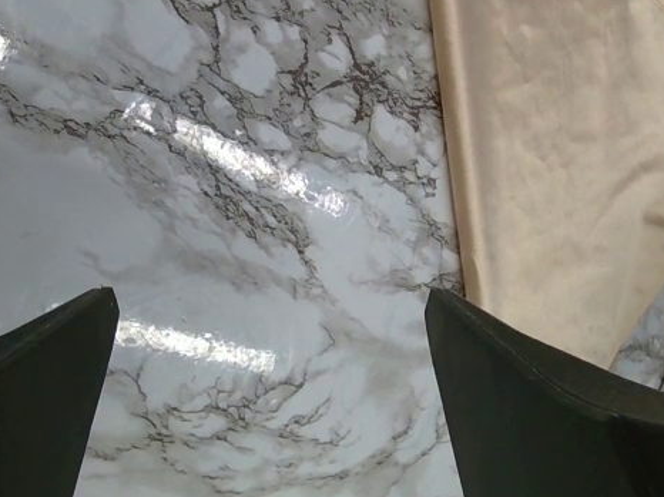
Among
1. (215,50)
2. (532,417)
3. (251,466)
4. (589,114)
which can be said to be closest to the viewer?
(532,417)

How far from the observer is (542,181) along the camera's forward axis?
0.388 m

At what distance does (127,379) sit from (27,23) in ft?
0.498

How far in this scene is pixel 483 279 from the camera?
1.242 feet

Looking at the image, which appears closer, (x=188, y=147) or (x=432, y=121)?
(x=188, y=147)

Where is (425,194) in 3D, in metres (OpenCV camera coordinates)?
(0.053, -0.031, 0.325)

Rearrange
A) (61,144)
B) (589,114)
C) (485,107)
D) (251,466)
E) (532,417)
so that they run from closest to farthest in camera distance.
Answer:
1. (532,417)
2. (61,144)
3. (251,466)
4. (485,107)
5. (589,114)

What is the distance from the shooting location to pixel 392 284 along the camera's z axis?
0.329m

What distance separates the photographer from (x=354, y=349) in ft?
1.066

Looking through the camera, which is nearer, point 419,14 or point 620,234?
point 419,14

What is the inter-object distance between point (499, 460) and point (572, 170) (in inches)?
13.66

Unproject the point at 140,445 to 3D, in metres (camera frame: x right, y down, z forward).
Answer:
(-0.091, 0.093, 0.260)

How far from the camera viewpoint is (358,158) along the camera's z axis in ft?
0.952

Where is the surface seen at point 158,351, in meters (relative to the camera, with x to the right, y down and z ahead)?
(-0.079, 0.047, 0.252)

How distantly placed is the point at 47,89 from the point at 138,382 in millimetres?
132

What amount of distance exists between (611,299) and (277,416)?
0.329 metres

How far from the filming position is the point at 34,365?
0.101m

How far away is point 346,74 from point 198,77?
0.078 meters

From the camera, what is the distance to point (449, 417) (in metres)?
0.135

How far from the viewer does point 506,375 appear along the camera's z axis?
0.098 m

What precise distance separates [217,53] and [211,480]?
0.213 metres

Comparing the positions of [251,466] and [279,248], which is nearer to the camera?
[279,248]

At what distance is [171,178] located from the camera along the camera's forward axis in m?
0.233
